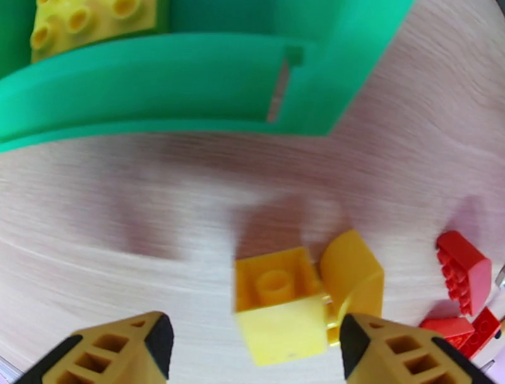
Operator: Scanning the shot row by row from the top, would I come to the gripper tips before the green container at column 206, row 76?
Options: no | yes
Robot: no
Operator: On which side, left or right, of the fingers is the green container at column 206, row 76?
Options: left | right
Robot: left
